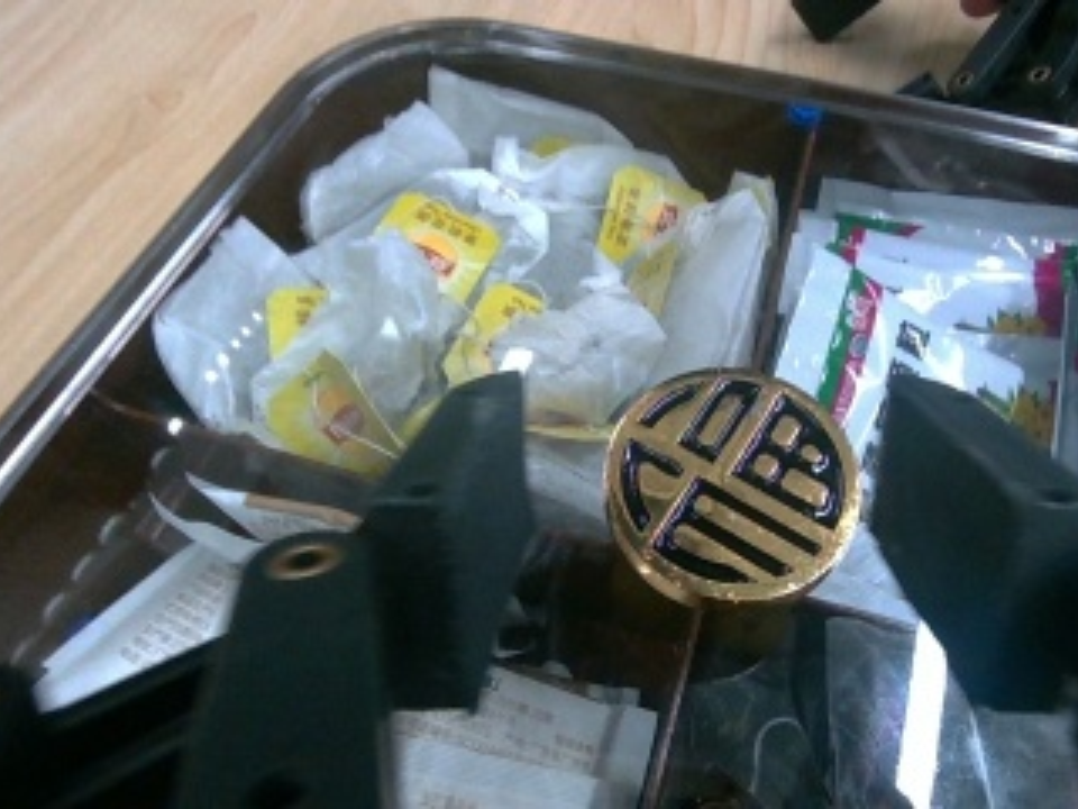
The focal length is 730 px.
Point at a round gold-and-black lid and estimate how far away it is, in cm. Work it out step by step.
Pixel: (732, 487)
Edge pixels: (608, 491), (857, 482)
Size in pixels = √((857 − 608)² + (491 − 482)²) = 249 px
Actual size ≈ 3.2 cm
Distance from the camera = focal length × actual size / size in pixels = 730 × 3.2 / 249 = 9.4 cm
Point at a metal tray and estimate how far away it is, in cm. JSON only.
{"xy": [75, 419], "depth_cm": 13.7}
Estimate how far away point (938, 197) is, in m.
0.193
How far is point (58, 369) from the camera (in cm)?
13.7
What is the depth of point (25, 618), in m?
0.139
